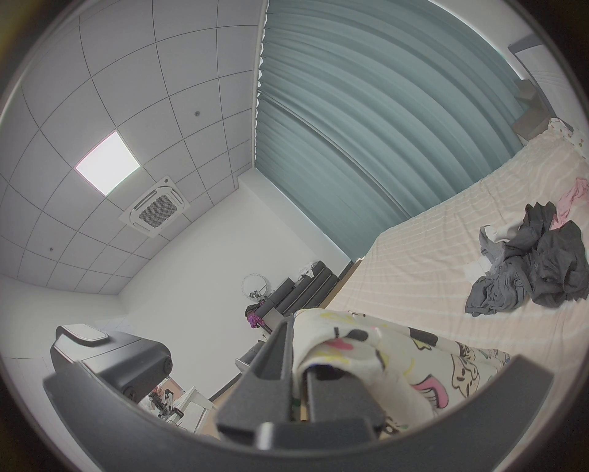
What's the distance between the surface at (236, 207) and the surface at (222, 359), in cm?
Measured in 3D, the distance from the surface at (236, 207) to the surface at (222, 359) is 307.9 centimetres.

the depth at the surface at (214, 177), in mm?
Measured from the camera, the surface at (214, 177) is 2621 millimetres away.

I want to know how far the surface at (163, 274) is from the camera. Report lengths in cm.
The surface at (163, 274) sits 260.5 centimetres from the camera.

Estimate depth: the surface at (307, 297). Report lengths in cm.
From where the picture was taken, the surface at (307, 297) is about 268.2 centimetres away.

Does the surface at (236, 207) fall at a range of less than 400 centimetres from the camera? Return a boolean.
true

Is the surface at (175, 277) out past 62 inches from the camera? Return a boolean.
true

